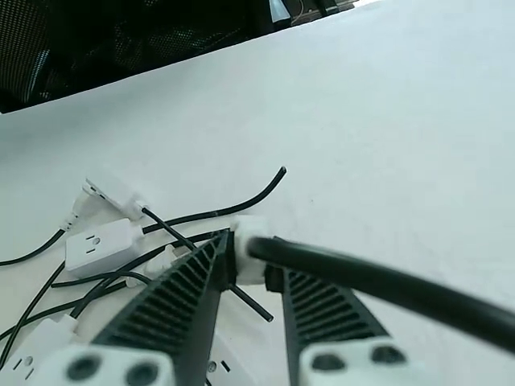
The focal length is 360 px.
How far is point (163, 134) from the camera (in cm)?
34.7
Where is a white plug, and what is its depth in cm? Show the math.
Location: (106, 247)
Edge pixels: (96, 227), (110, 270)
Size in pixels = sqrt((110 - 96)**2 + (270 - 227)**2) = 45 px
True size ~ 3.4 cm
Distance = focal length * true size / size in pixels = 360 * 3.4 / 45 = 27.2 cm
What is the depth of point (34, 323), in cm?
25.6
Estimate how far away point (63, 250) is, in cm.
28.9
